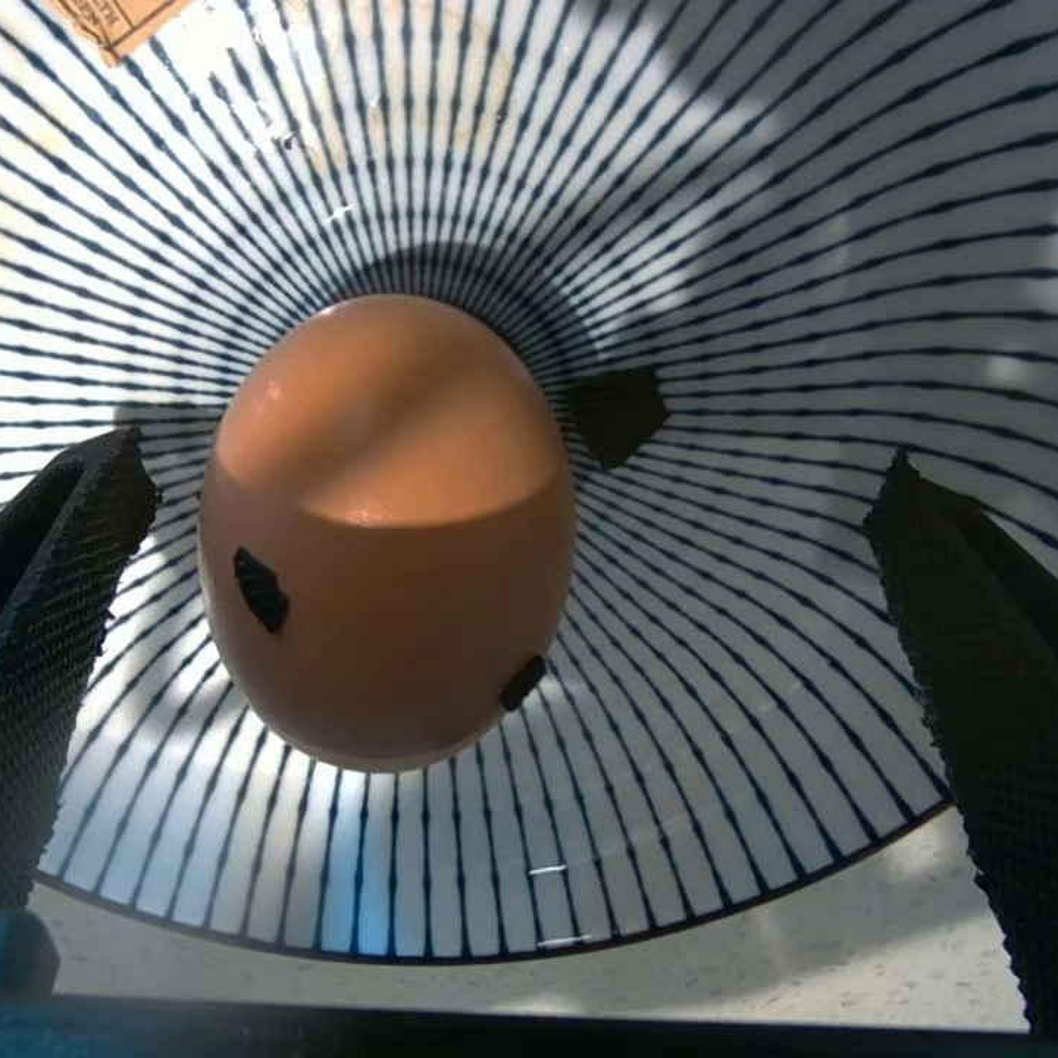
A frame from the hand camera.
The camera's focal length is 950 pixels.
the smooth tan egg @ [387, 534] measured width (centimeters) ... 4
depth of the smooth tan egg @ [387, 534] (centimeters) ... 9
